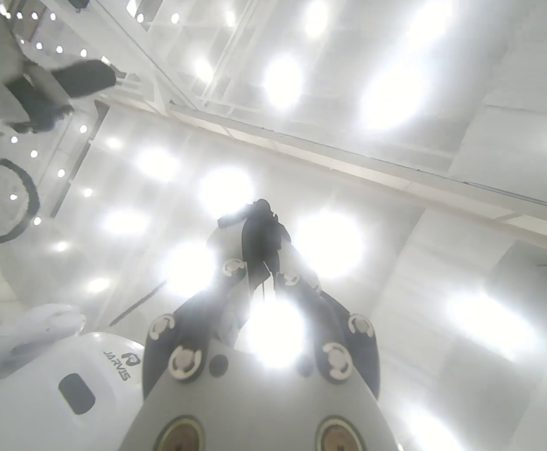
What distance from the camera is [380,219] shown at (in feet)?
7.752

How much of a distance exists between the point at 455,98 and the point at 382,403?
3.141 m

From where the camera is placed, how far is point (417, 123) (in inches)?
88.46

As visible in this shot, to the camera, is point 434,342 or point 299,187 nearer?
point 434,342

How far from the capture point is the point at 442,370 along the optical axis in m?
1.834

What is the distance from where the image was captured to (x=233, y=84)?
284.9 cm

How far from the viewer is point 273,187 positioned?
275.1 centimetres

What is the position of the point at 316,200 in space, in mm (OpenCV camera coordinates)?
(546, -326, 2579)

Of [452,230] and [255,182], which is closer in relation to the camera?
[452,230]

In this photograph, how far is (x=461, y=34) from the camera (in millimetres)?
2081

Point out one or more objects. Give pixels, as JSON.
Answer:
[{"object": "white arm shell", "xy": [116, 362]}]

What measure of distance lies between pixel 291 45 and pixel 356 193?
2209 mm

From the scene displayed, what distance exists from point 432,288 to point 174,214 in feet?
11.293

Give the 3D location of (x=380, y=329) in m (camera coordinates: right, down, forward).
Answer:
(1.077, 1.055, 2.033)

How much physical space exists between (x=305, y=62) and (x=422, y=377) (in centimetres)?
378.2

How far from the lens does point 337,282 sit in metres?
2.358

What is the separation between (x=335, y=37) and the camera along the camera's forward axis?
2.587 meters
